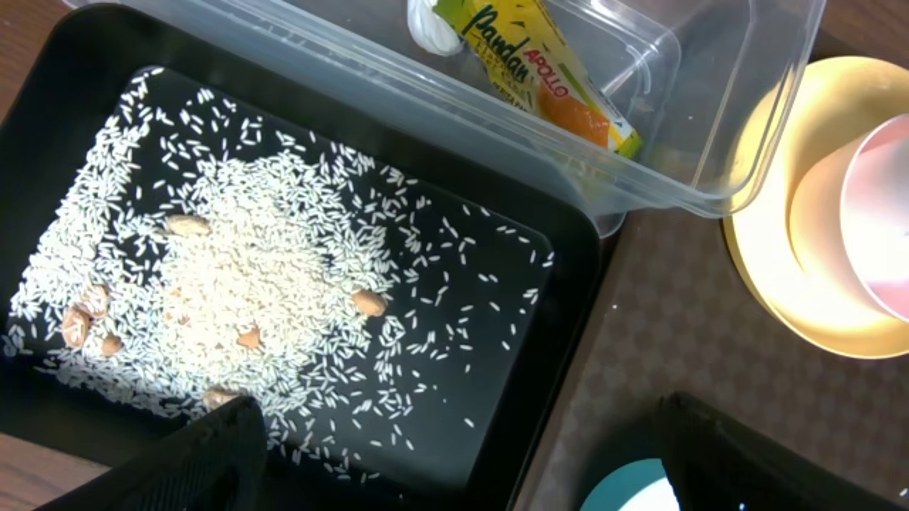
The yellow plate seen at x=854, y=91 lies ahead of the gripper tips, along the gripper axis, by 0.25m.
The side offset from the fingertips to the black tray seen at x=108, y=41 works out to 0.17m to the left.
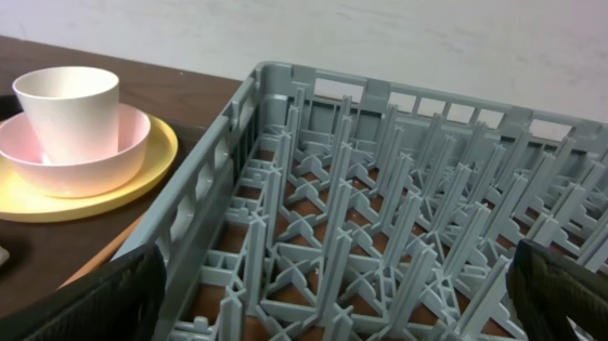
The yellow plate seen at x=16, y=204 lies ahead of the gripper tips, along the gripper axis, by 0.17m.
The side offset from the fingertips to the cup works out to 0.22m to the left.
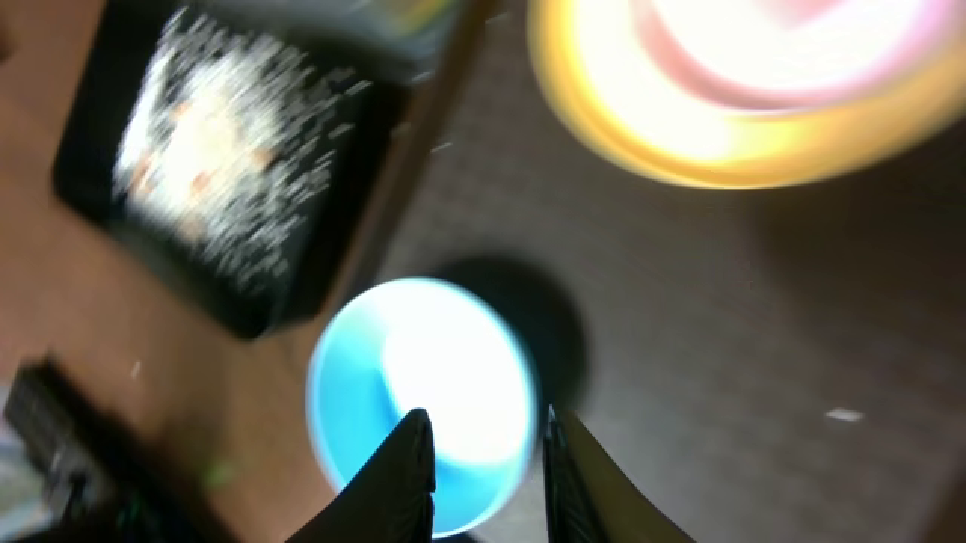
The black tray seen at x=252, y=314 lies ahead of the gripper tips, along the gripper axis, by 0.22m.
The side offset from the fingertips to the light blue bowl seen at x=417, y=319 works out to 0.04m to the left.
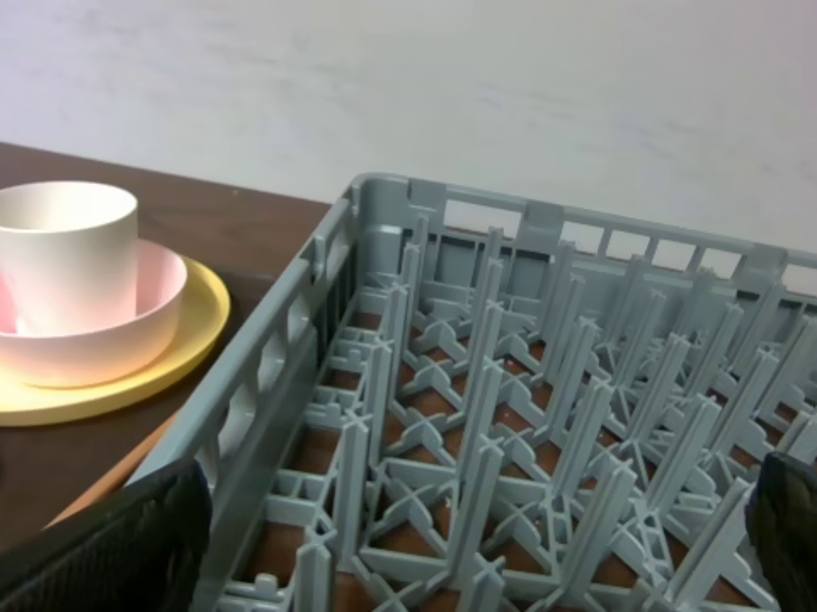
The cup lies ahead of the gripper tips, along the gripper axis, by 0.20m.
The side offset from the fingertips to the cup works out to 0.22m to the left.
